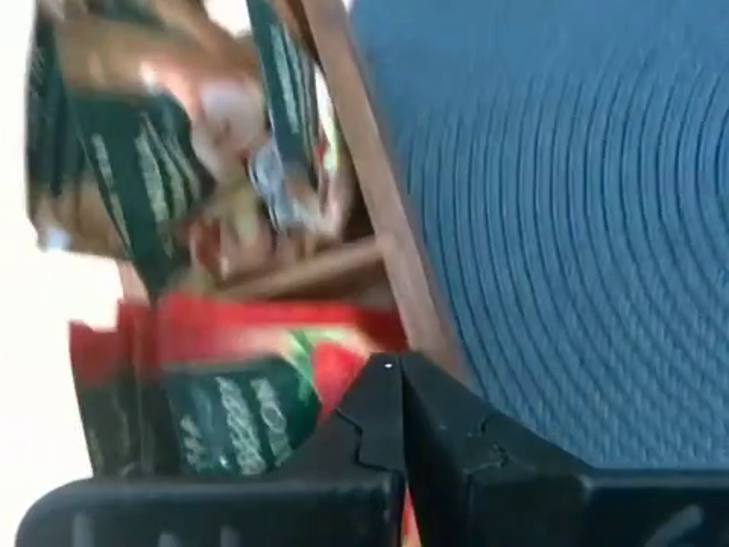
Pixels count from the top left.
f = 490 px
Comparing the spot at column 330, row 119 and the spot at column 486, row 341, the more distant object is the spot at column 486, row 341.
From where the picture was taken, the spot at column 155, row 395 is about 98 mm away.
The spot at column 263, row 240 sits 116 mm from the camera.
Depth-wise, of the spot at column 473, row 94 and the spot at column 225, row 383, the nearer is the spot at column 225, row 383.
From where the picture was taken, the spot at column 457, row 183 is about 164 mm away.
